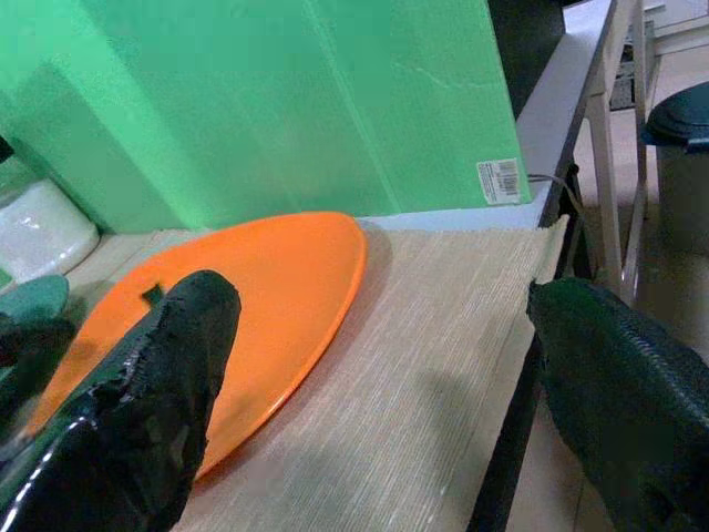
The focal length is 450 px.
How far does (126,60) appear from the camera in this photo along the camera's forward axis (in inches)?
12.50

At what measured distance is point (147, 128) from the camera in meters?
0.362

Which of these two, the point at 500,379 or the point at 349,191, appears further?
the point at 349,191

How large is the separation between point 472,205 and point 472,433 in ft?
0.456

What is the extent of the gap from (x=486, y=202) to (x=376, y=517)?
0.555ft

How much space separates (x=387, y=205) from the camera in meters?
0.290

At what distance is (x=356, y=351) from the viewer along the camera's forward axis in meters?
0.209

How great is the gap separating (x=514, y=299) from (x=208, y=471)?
152 mm

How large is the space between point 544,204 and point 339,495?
0.565ft

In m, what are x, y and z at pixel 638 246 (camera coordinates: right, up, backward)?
(0.563, 0.030, -0.879)

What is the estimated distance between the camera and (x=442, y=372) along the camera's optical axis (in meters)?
0.179

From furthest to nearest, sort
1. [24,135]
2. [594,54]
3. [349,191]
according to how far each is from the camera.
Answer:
[24,135]
[594,54]
[349,191]

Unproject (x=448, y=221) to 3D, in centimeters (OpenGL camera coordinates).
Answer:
(5.4, 2.3, -25.8)

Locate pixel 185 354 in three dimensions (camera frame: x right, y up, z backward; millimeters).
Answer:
(-27, -15, -72)

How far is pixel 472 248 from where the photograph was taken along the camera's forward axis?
0.228 meters

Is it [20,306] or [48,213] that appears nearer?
[20,306]

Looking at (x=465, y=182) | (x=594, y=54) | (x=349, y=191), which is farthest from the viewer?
(x=594, y=54)

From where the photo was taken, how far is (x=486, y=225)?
239mm

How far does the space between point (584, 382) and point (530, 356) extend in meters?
0.101

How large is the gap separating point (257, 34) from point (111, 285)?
0.952 ft

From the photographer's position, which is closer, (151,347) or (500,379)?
(151,347)

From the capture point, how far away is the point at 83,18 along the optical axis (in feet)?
1.012

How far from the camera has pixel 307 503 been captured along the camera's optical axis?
162mm
